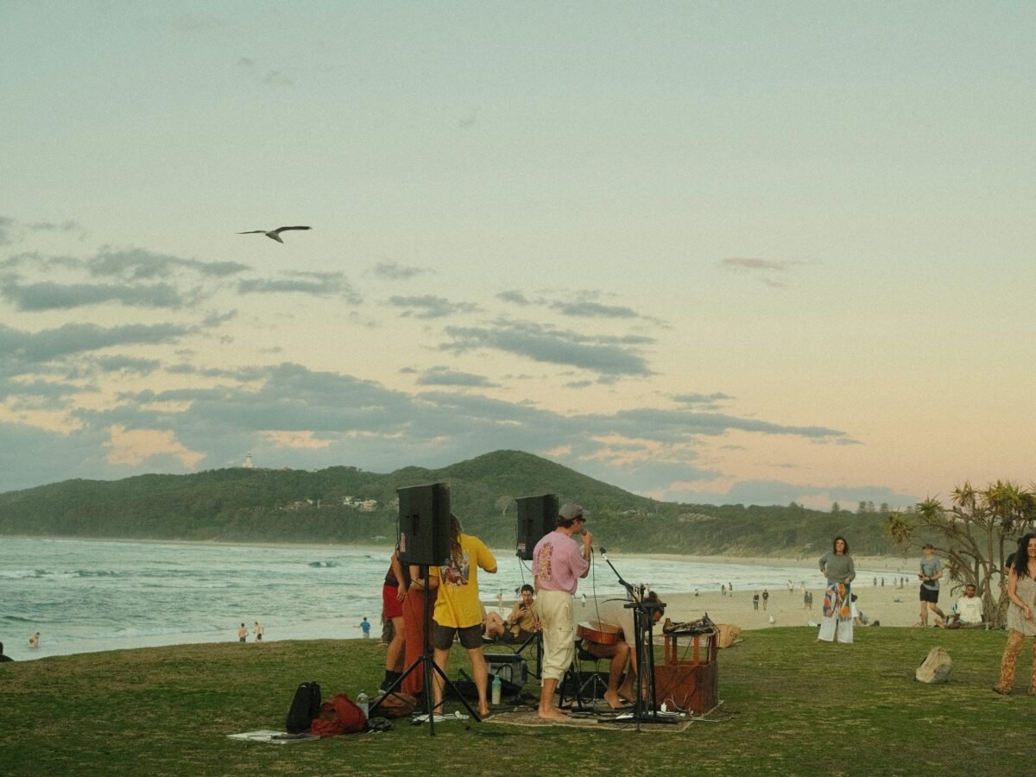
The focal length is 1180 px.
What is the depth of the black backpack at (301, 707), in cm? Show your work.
Opposite edges: (313, 681), (296, 734)
Physical span ≈ 39.2 cm
Span in the image = √((313 − 296)² + (734 − 681)²) = 56 px
Distance from the camera = focal length × physical span / span in the image = 1180 × 39.2 / 56 = 826.0 cm
